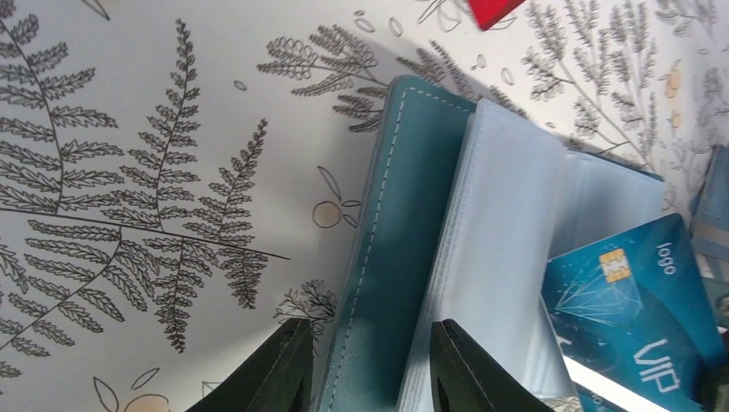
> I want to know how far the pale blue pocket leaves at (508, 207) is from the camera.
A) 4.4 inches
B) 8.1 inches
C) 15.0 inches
A)
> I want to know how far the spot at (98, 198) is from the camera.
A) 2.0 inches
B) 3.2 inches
B)
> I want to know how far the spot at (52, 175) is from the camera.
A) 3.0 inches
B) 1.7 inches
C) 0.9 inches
A)
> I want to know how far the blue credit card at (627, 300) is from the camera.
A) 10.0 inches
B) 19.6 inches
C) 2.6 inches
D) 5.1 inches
D)
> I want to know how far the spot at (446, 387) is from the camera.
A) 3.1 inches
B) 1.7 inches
A)
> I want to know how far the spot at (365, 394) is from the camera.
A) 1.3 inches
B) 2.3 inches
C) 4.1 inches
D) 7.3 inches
C)
